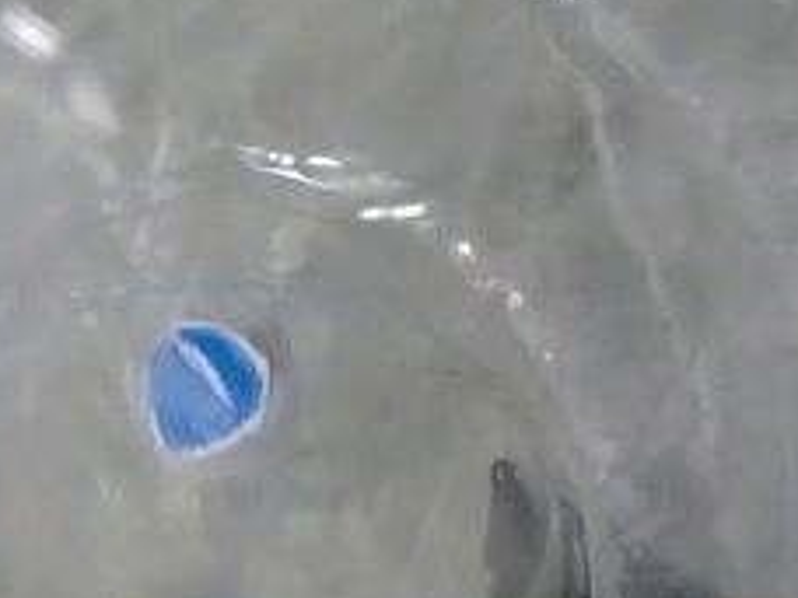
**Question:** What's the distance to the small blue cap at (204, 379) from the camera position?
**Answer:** About 30.1 centimeters.

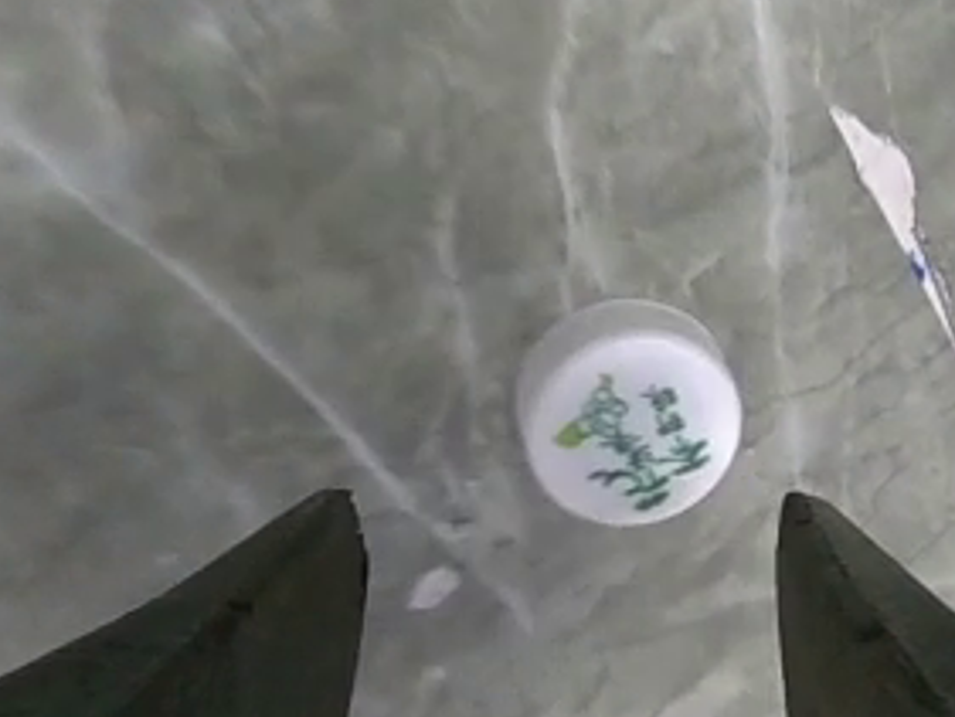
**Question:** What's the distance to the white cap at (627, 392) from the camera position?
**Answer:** About 17.9 centimeters.

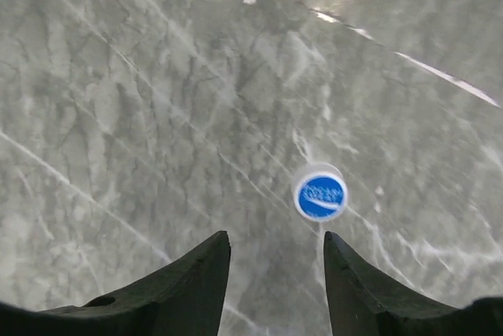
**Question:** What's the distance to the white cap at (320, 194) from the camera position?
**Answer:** About 18.4 centimeters.

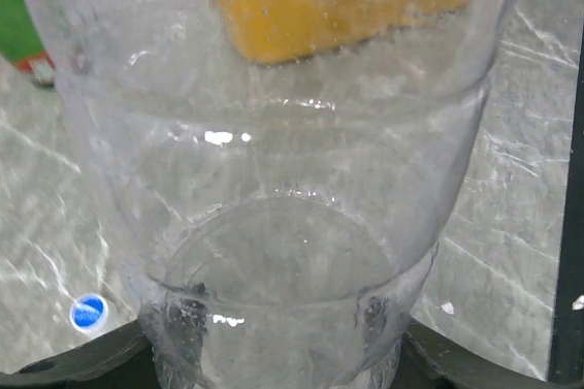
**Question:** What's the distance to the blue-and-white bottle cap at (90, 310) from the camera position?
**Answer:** About 30.6 centimeters.

